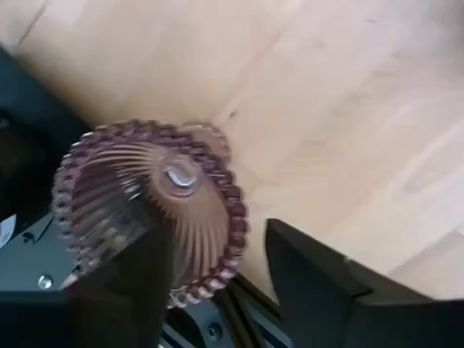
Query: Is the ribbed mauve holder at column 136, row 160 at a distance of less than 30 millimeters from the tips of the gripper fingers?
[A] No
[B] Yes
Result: A
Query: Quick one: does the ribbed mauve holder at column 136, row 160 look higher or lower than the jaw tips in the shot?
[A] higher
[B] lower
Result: A
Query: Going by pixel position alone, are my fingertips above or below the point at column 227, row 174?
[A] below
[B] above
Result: A
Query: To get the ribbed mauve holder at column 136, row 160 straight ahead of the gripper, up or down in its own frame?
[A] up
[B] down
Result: A
